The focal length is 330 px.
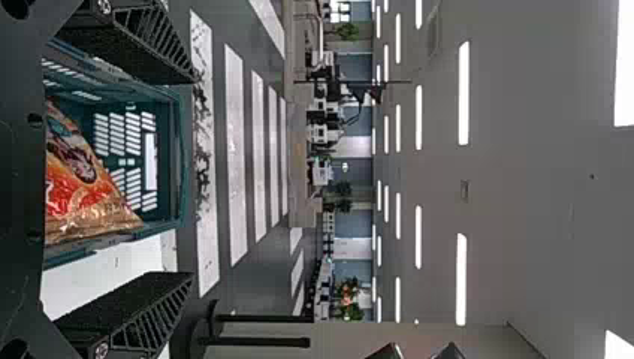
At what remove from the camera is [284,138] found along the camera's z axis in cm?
628.9

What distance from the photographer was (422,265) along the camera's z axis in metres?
6.22

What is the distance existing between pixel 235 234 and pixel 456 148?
308.7 cm

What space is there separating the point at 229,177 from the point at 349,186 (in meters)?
11.79

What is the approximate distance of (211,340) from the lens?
2.46 m

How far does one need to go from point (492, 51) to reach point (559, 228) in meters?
1.97

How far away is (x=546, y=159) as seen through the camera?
8.059ft

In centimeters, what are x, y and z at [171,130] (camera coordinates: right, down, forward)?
(-21.9, -7.1, 48.5)

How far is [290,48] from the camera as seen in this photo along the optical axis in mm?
6477

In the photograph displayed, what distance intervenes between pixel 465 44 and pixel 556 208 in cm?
251.1

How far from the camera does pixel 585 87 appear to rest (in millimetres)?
2079

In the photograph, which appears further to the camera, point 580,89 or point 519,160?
point 519,160

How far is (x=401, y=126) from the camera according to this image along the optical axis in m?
8.20

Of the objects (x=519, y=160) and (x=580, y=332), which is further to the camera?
(x=519, y=160)

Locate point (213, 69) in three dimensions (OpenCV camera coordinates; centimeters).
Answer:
(-92.6, -96.6, 287.7)

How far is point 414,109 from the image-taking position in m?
6.84

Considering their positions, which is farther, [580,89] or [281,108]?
[281,108]

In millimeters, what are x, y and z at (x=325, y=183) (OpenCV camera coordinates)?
(237, 155, 9553)

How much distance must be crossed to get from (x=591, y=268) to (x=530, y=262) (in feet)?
2.22

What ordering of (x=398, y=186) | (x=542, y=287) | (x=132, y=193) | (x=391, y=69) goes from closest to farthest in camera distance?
(x=132, y=193), (x=542, y=287), (x=398, y=186), (x=391, y=69)

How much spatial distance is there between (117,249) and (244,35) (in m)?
3.69

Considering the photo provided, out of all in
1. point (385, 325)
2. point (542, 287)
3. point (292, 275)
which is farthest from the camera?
point (292, 275)

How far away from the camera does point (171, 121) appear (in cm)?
48.6
